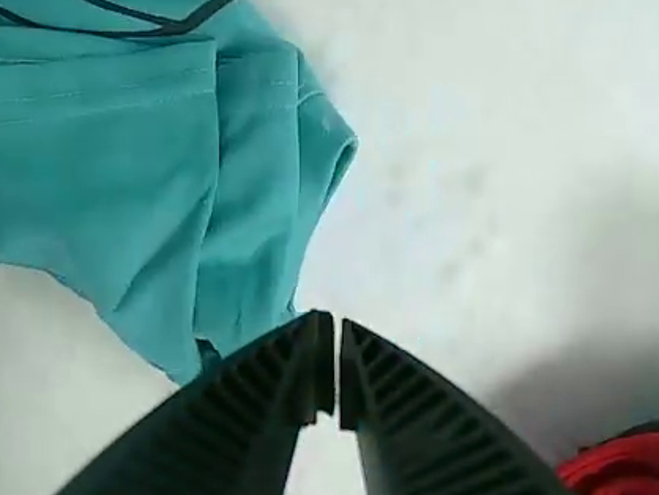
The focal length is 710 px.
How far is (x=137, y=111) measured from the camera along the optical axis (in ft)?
0.764

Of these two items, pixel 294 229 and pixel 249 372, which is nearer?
pixel 249 372

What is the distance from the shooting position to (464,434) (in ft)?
0.325

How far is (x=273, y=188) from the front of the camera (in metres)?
0.232

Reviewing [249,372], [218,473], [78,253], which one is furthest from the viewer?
[78,253]

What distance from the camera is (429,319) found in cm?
25.9

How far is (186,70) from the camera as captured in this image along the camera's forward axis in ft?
0.757

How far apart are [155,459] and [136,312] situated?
148 mm

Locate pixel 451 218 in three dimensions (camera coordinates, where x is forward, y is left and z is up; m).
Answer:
(0.253, -0.044, 0.010)

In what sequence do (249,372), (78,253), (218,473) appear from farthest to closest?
(78,253)
(249,372)
(218,473)

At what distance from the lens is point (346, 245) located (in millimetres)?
252

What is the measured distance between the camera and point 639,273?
262mm

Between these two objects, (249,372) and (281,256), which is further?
(281,256)

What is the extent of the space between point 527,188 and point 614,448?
9.4 centimetres

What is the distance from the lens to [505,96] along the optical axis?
0.808 feet

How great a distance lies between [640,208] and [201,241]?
15.9cm

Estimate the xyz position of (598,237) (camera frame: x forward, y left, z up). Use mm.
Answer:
(258, -99, 4)

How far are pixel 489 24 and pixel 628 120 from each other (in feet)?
0.203

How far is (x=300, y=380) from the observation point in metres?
0.121

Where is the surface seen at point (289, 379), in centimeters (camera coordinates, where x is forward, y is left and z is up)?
(11.5, 0.6, -2.1)

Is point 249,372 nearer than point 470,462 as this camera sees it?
No

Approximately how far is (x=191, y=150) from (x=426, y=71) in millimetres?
84

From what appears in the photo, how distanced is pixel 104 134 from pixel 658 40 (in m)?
0.193
